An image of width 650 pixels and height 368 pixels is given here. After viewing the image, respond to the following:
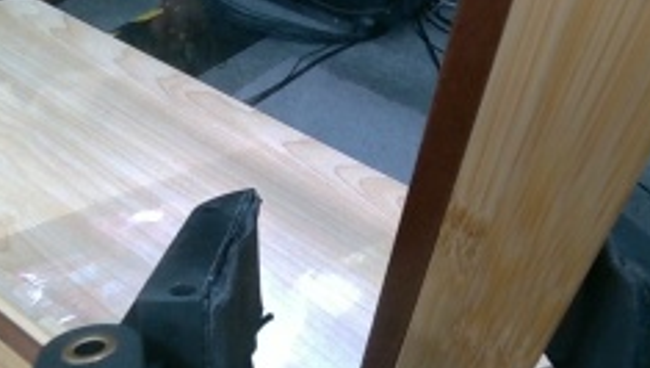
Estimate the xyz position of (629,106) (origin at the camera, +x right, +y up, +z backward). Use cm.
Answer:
(3.0, 0.8, -5.9)

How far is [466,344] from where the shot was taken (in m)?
0.076

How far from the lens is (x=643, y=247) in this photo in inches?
3.02

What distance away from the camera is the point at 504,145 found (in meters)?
0.064

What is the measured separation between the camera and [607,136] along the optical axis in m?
0.061

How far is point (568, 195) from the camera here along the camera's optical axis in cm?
6.4

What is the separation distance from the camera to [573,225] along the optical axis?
0.215 ft

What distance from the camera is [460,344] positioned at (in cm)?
7.6

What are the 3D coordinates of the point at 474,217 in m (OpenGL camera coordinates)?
(0.017, -0.004, -0.069)

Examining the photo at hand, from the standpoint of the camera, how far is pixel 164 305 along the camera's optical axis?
0.225ft

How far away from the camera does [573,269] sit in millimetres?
67
